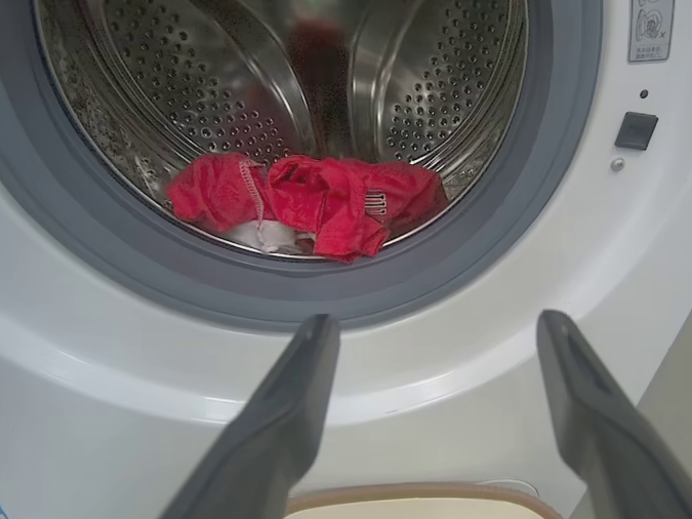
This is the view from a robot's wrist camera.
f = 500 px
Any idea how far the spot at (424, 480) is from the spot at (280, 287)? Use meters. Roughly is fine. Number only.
0.23
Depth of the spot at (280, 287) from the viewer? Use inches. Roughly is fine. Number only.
15
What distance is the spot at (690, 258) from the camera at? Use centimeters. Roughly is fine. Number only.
31
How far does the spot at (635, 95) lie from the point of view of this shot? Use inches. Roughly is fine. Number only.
11
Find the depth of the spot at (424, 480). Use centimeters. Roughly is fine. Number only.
46
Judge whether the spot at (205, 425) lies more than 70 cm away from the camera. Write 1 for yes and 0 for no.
0
